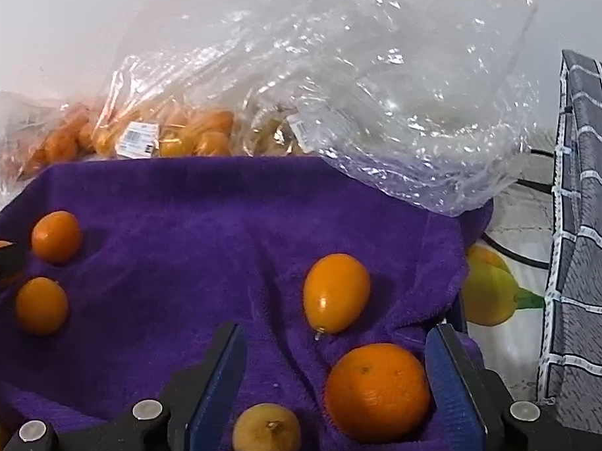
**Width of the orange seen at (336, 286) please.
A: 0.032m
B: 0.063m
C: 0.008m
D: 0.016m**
A

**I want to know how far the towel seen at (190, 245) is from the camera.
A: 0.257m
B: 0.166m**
A

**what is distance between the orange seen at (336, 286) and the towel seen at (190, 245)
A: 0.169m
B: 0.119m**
B

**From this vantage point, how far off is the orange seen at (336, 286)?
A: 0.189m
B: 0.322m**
A

